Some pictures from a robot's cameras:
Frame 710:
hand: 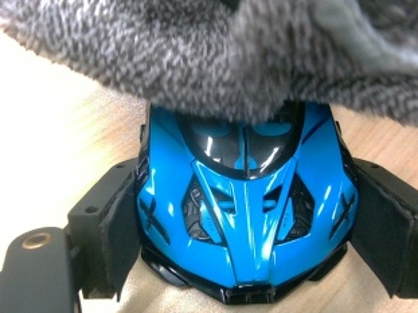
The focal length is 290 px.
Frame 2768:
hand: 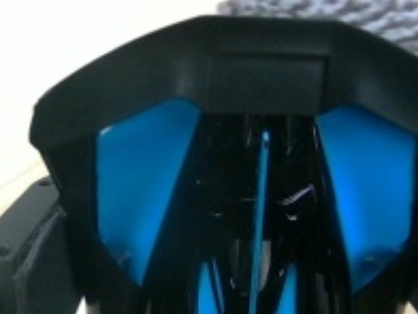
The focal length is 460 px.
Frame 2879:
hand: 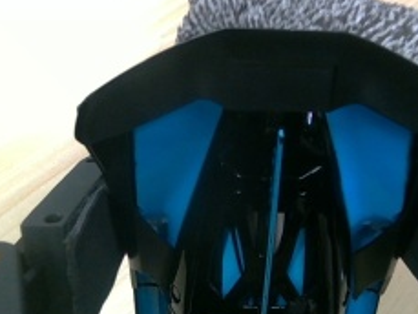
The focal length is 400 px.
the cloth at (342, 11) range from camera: 10.6 centimeters
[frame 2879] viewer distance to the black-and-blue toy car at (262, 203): 8.0 centimeters
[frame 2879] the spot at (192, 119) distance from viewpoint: 7.6 centimeters
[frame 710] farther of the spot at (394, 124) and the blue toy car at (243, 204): The spot at (394, 124)
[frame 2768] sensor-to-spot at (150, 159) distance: 7.6 centimeters
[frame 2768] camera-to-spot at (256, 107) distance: 6.5 centimeters
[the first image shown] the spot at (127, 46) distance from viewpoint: 7.5 centimeters
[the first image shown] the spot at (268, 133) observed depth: 8.1 centimeters
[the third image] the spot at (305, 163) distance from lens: 8.1 centimeters
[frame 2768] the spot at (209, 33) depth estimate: 6.4 centimeters
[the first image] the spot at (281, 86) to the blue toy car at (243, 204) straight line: 3.1 centimeters
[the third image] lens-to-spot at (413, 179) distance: 7.2 centimeters
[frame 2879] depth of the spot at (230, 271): 8.2 centimeters
